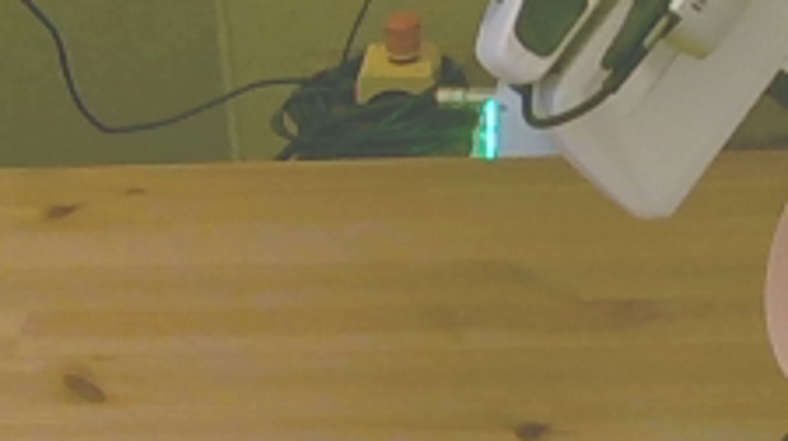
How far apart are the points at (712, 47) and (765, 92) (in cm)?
3.3
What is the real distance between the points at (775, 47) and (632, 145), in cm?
6.9
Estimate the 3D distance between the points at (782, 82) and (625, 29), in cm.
7.3
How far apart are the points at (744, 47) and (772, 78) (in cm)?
2.1
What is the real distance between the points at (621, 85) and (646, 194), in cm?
4.5
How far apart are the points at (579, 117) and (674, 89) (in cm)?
4.1
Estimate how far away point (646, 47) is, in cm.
55.4
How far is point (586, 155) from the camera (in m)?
0.553
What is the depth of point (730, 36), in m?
0.553
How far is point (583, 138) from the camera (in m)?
0.550
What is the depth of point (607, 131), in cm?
55.6
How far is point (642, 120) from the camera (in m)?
0.556
